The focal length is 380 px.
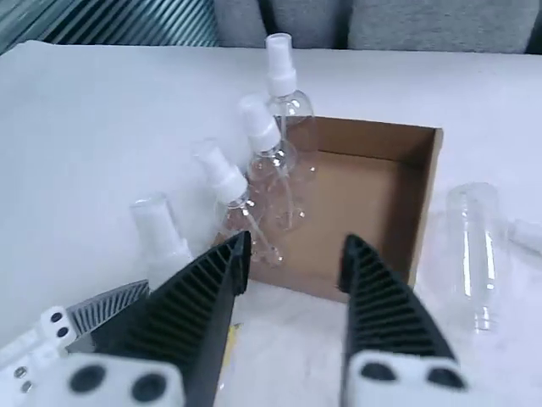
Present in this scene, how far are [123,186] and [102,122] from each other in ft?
0.48

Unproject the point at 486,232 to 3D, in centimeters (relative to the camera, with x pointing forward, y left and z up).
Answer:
(35.0, -19.0, -2.6)

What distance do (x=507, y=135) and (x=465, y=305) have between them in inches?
8.51

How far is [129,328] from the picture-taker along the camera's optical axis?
91 millimetres

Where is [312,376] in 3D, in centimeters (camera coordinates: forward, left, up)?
(30.2, -2.6, -13.6)

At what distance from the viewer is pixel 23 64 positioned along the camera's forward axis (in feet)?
2.40

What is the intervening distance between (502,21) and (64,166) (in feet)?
1.92

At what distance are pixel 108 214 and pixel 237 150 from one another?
17.4 centimetres

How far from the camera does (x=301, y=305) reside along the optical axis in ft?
1.13

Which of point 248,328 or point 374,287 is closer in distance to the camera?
point 374,287

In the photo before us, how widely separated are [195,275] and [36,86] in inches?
28.52

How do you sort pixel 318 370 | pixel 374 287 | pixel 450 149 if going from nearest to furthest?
pixel 374 287, pixel 318 370, pixel 450 149

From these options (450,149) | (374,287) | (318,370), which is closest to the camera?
(374,287)

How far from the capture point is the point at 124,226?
0.45 metres

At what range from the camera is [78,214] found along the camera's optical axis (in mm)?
470

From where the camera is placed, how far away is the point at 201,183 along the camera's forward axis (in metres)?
0.47

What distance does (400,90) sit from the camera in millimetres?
503

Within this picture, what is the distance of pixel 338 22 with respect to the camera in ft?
1.79

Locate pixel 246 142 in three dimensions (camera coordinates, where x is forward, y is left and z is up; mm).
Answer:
(495, 41, 80)

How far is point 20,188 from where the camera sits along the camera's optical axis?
518mm

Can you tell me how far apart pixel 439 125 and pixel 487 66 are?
0.383 ft

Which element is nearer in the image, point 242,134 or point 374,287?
point 374,287

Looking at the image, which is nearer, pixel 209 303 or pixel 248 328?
pixel 209 303
